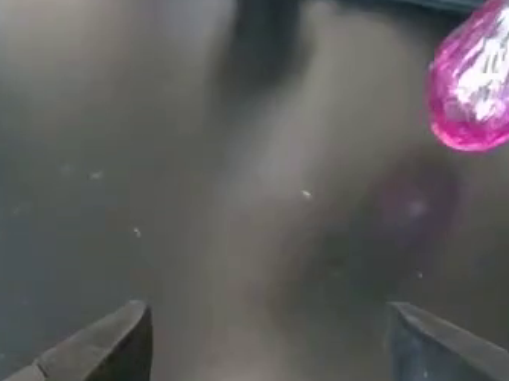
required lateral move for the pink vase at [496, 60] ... right
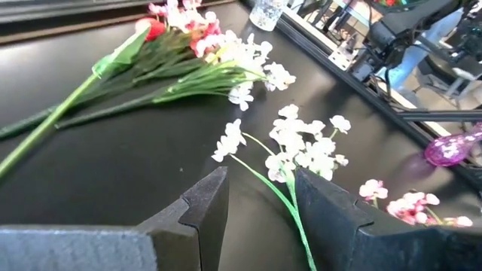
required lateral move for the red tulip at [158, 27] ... left
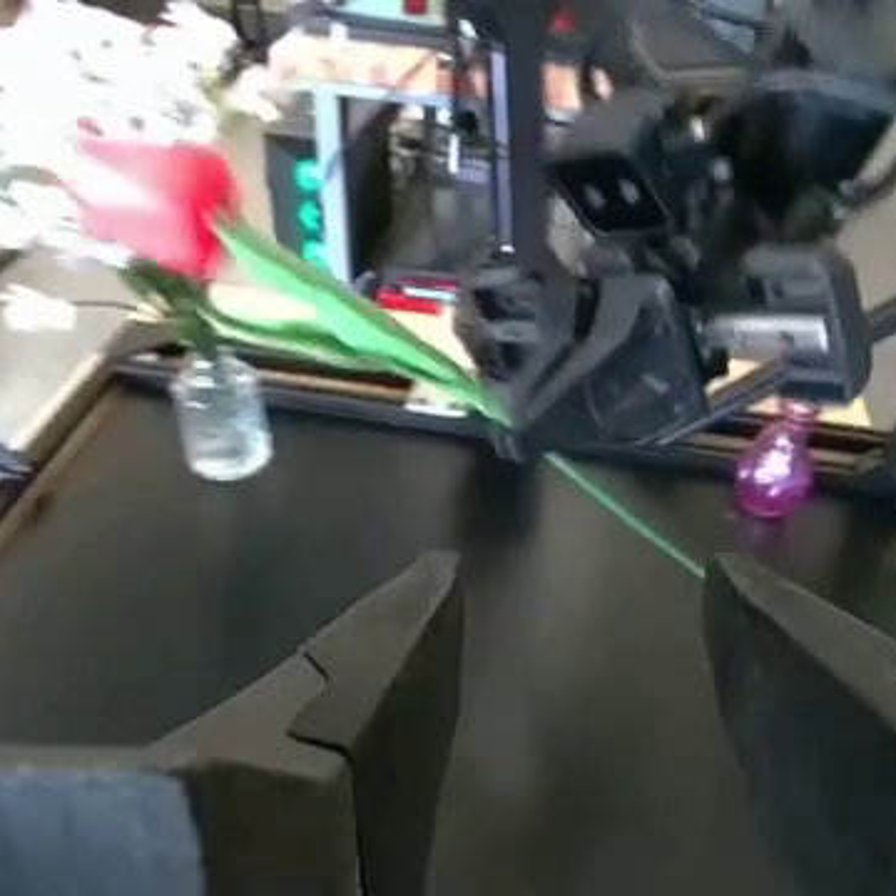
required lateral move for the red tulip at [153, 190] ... left
